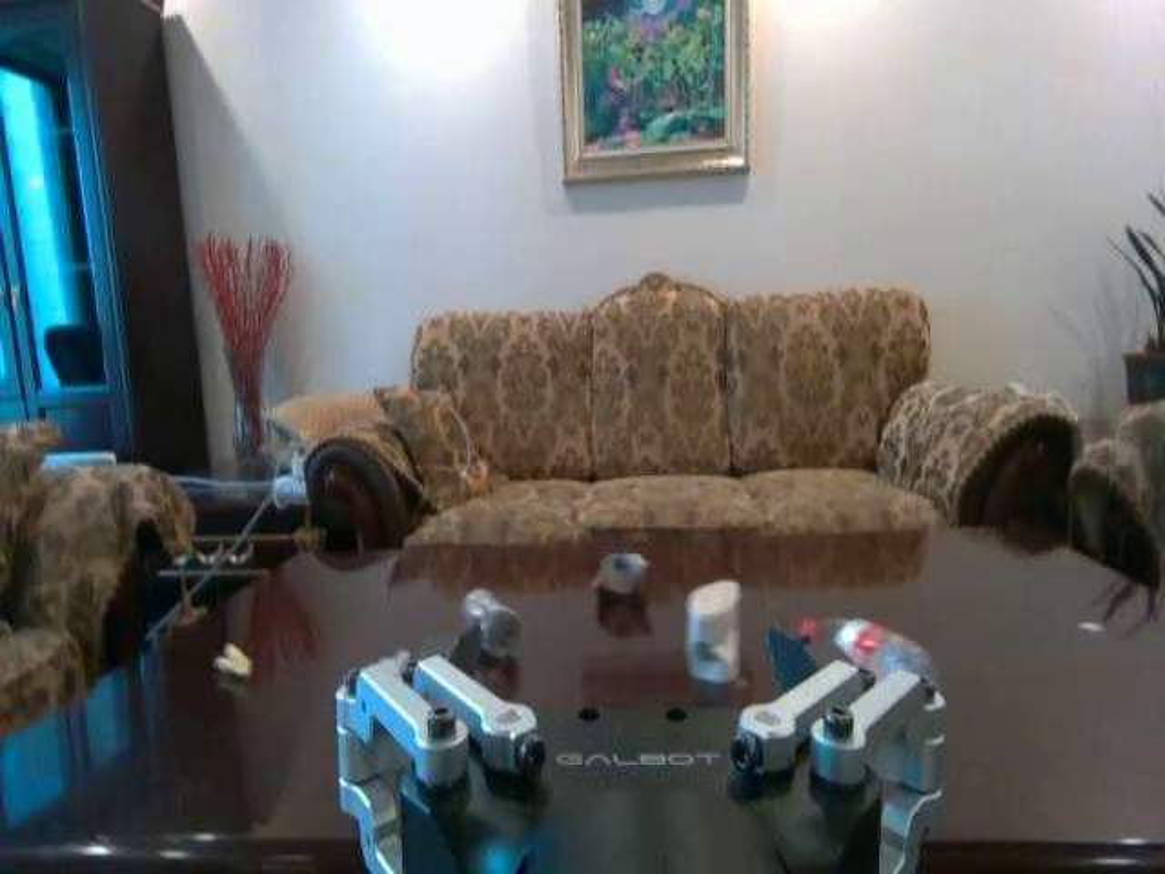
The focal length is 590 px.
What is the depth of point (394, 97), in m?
2.58
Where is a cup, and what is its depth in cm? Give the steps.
Pixel: (712, 629)
Edge pixels: (687, 631), (738, 631)
Size in pixels = 738 - 687 = 51 px
Real size ≈ 6.8 cm
Depth = focal length * real size / size in pixels = 590 * 6.8 / 51 = 78.7 cm
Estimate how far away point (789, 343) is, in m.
2.21
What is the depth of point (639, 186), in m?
2.53
